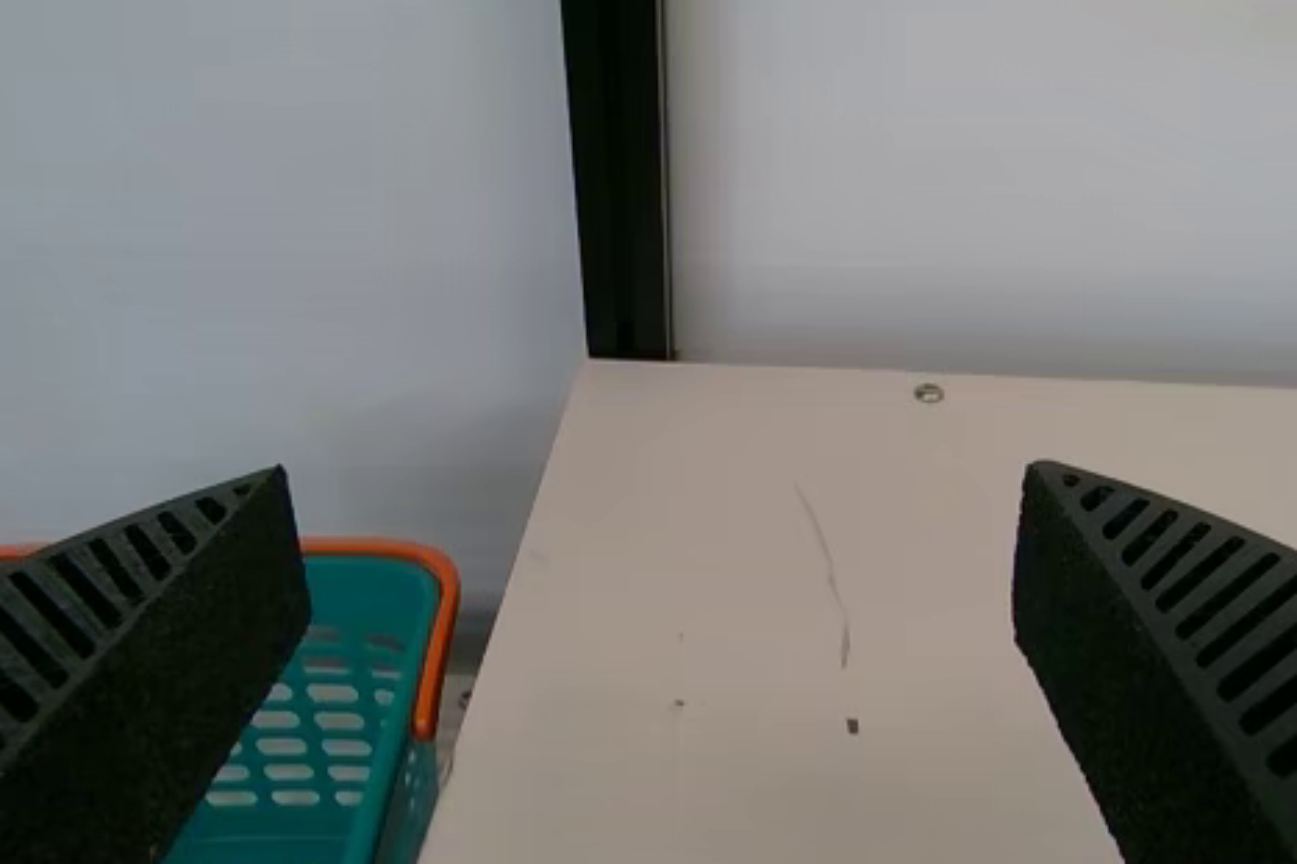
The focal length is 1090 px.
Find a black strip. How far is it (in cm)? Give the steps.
Position in the image: (626, 1)
Edge pixels: (569, 98), (661, 95)
Size in the image = √((661 − 569)² + (98 − 95)²) = 92 px
True size ≈ 3.9 cm
Depth = focal length × true size / size in the image = 1090 × 3.9 / 92 = 46.2 cm
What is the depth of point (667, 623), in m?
0.394
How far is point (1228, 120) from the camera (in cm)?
50.0
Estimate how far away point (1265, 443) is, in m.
0.488
